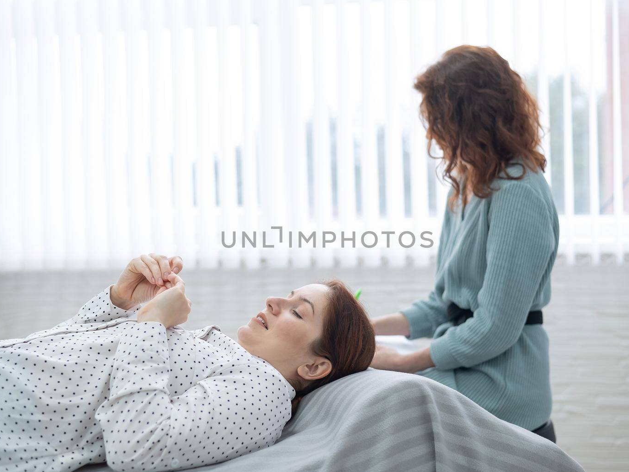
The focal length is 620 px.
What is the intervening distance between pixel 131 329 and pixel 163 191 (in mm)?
1778

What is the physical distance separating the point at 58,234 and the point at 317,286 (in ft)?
6.55

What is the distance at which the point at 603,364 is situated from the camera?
272 cm

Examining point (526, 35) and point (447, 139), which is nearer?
point (447, 139)

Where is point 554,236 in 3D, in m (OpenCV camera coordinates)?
(0.62, 0.00, 1.60)

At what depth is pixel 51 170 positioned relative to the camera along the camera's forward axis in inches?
120

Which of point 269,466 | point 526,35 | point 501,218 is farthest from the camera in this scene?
point 526,35

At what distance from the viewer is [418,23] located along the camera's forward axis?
8.91 feet

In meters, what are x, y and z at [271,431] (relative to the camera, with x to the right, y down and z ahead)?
(-0.09, 0.39, 1.24)

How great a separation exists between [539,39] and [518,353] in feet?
5.23

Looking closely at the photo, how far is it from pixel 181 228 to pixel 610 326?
6.53 ft

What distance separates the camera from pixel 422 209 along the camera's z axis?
2.77m

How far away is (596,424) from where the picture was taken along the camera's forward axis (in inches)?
107

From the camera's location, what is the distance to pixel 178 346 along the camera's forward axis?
4.29 ft

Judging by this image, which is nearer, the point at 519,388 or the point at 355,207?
the point at 519,388

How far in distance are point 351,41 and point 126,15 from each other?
1.07 m

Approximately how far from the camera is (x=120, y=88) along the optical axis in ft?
9.82

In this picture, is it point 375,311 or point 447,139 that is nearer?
point 447,139

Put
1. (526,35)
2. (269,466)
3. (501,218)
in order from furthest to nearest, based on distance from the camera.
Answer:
(526,35) → (501,218) → (269,466)

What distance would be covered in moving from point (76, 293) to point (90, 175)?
59 centimetres

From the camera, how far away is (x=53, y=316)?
310 cm

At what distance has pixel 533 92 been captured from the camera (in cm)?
269

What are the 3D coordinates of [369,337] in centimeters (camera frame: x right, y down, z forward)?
(13, 24, 147)
